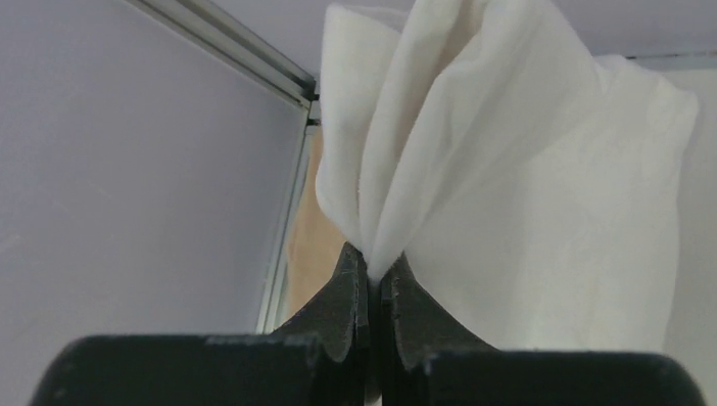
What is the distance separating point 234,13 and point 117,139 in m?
0.149

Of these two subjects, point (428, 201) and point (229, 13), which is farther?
point (229, 13)

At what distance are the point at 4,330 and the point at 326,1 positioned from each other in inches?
13.13

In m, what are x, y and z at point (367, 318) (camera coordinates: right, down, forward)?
(0.002, 0.023, 0.086)

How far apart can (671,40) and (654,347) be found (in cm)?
21.1

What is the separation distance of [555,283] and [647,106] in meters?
0.135

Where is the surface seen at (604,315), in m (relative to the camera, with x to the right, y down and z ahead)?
(0.148, 0.068, 0.257)

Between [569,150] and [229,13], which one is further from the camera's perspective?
[229,13]

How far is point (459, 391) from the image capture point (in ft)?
0.104

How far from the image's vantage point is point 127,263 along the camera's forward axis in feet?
1.265

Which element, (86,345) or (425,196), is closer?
(86,345)

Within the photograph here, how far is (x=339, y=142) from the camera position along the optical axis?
13.3 cm

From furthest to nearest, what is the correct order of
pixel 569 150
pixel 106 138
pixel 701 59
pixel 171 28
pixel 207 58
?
1. pixel 207 58
2. pixel 171 28
3. pixel 106 138
4. pixel 701 59
5. pixel 569 150

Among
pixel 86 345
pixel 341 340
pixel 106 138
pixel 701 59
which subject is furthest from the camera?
pixel 106 138

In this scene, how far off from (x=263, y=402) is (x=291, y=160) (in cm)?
51.3

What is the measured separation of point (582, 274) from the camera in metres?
0.253

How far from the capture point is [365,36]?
0.134m

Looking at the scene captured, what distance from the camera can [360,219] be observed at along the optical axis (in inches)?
5.16

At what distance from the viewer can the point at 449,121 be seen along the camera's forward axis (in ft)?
0.449

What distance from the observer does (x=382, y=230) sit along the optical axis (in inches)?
5.09

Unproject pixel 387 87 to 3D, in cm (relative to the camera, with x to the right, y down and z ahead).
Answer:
(0.9, -3.4, 13.0)

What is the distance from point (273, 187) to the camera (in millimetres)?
521

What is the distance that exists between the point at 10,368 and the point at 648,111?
0.471m
